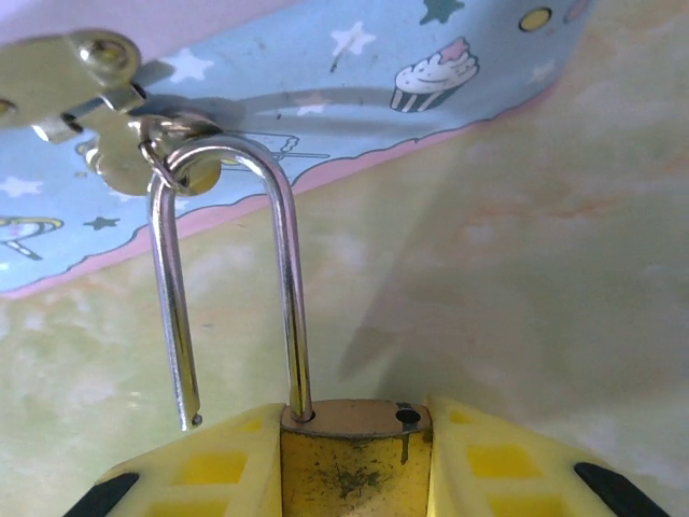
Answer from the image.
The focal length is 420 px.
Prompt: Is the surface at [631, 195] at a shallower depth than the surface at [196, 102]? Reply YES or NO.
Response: NO.

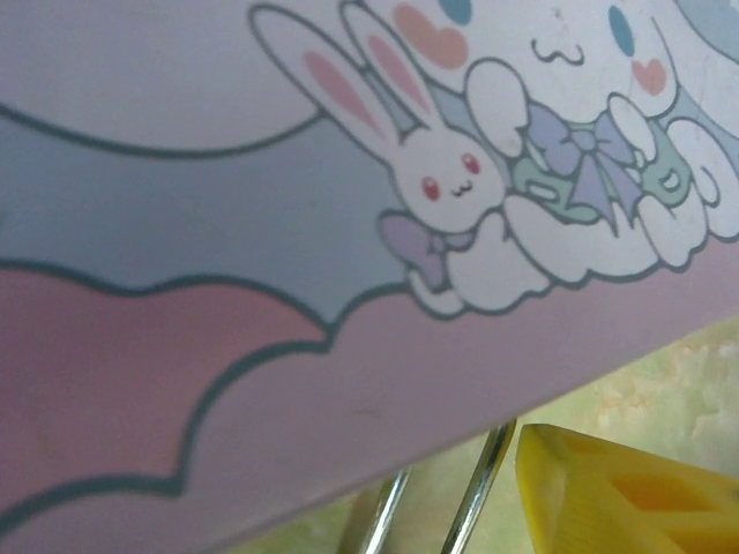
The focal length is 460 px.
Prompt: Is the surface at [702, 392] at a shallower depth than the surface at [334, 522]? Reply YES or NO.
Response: NO.

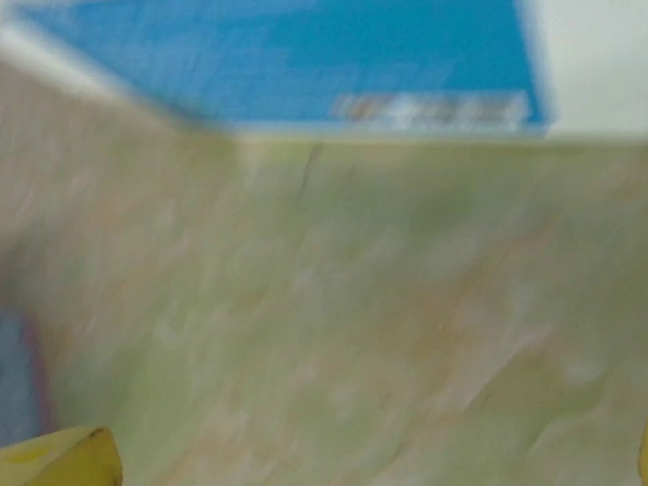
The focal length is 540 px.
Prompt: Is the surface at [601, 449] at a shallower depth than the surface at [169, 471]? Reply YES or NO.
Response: YES.

